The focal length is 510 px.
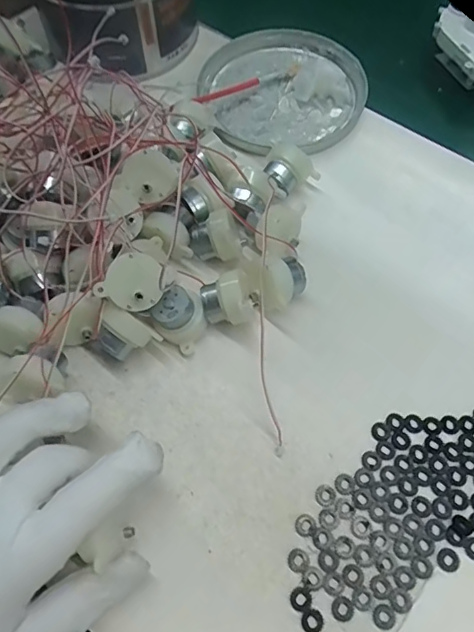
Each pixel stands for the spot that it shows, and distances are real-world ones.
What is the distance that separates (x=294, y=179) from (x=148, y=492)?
0.728 feet

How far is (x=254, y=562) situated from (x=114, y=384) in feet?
0.407

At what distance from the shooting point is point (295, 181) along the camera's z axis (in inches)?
13.82

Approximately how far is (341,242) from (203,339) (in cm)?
11.3

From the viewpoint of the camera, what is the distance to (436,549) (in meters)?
0.253

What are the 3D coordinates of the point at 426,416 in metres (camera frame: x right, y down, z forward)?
(0.107, 0.056, 0.286)

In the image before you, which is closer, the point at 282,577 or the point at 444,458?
the point at 282,577

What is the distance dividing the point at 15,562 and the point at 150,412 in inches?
4.06

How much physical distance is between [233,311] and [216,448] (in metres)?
0.078

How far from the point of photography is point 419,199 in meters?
0.356

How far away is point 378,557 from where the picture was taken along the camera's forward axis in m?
0.252

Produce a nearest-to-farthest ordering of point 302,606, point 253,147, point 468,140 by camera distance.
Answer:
point 302,606, point 253,147, point 468,140

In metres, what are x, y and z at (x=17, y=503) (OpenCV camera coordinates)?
(-0.096, 0.082, 0.222)

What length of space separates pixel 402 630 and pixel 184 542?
0.110 m

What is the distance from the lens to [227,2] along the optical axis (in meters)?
0.582

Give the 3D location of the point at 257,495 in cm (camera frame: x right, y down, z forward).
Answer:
(1.1, 9.5, 26.8)

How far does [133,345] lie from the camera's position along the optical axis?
0.295 m

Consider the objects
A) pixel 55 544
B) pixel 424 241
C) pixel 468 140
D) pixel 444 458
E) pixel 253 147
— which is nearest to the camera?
pixel 55 544

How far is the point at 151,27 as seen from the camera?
1.271 ft

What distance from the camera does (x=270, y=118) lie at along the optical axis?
397 mm

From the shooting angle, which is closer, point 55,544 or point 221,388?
point 55,544

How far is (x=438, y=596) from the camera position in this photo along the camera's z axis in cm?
24.5
